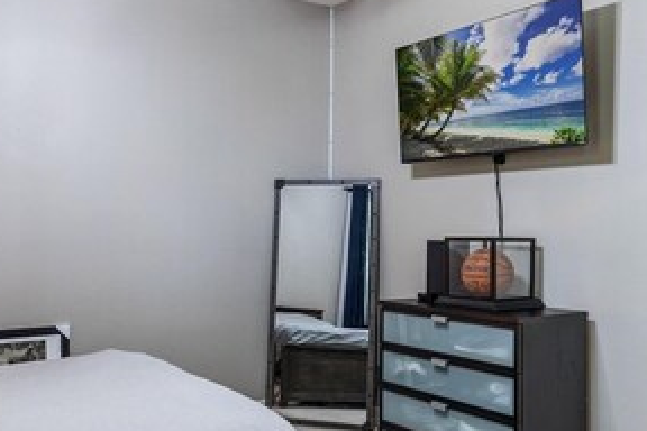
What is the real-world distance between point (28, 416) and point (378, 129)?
283cm

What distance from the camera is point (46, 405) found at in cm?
177

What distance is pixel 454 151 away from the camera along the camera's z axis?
3333 mm

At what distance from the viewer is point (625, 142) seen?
2.80 meters

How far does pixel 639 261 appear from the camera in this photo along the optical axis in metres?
2.73

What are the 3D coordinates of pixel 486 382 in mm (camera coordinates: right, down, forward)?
(655, 685, 2678)

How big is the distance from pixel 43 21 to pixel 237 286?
1780mm

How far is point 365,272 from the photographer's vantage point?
4.00 metres

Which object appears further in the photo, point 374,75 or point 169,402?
point 374,75

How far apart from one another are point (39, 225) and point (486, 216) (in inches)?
88.9

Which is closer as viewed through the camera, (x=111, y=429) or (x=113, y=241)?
(x=111, y=429)

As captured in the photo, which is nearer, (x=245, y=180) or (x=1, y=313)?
(x=1, y=313)

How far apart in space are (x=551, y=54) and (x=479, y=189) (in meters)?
0.79

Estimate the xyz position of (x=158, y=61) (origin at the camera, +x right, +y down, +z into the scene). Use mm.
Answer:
(-930, -852, 3664)

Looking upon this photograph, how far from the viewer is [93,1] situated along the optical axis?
11.3ft

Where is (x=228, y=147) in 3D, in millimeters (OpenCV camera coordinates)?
(-580, -402, 3916)

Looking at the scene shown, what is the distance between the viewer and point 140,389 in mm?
1952

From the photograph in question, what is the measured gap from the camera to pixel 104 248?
3.44 meters

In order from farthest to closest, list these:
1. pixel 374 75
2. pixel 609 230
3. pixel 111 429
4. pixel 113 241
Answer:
pixel 374 75 → pixel 113 241 → pixel 609 230 → pixel 111 429

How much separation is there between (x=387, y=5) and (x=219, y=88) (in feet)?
3.67

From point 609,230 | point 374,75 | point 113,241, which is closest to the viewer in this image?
point 609,230

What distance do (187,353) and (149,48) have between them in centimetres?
173

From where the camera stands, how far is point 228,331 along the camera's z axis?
3875 mm
